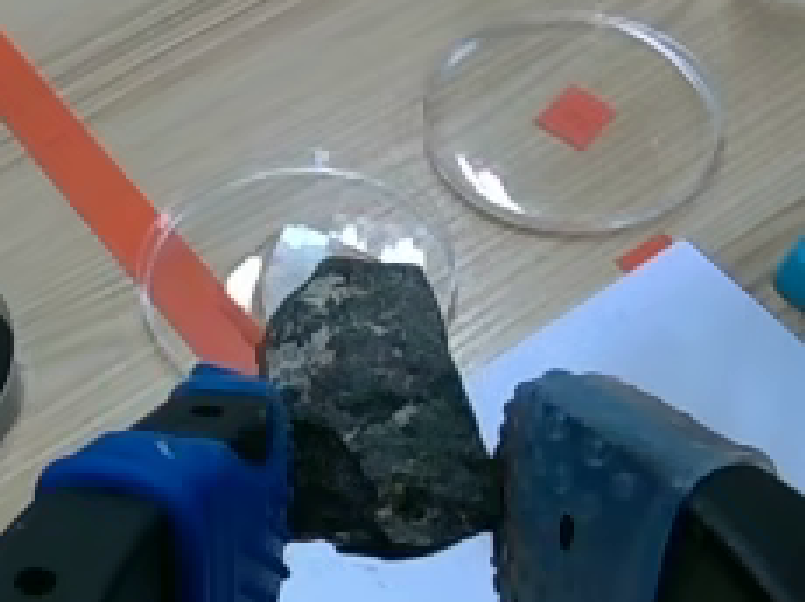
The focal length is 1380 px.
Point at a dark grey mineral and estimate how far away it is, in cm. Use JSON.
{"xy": [393, 463], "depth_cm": 13.9}
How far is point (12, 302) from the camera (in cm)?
40.9
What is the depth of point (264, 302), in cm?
38.9
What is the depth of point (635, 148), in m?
0.422
